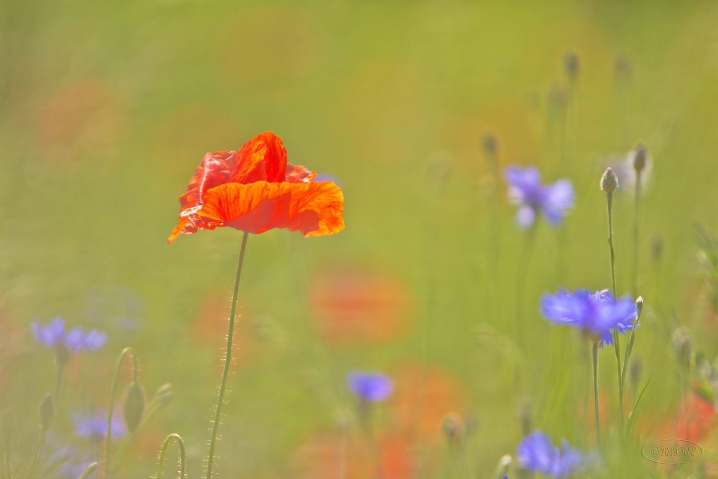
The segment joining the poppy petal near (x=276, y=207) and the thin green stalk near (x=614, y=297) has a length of sixteen centimetres.
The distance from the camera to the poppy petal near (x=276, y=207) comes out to forty-five centimetres.
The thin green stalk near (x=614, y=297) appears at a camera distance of forty-four centimetres.
